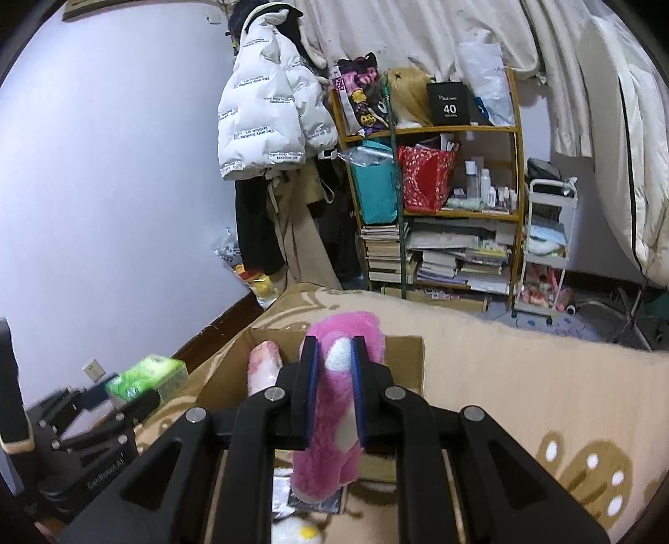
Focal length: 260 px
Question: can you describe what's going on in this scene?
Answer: a black gripper with blue tips is holding a fuzzy pink and white plush over an open box on a bed. behind it there's a cluttered shelf with bags, bottles and stacks of books, plus clothes hanging by the wall. another black robotic-looking device sits at the left edge near a green packet.

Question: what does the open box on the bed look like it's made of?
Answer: cardboard

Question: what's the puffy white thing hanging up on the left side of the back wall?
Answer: a puffer jacket

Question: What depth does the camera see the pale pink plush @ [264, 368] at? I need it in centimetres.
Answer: 31

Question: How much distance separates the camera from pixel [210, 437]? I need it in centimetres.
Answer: 6

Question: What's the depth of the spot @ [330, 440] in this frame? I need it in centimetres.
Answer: 9

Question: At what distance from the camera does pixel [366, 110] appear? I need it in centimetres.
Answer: 82

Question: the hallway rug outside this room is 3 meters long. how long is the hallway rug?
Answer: the hallway rug is 3 meters long.

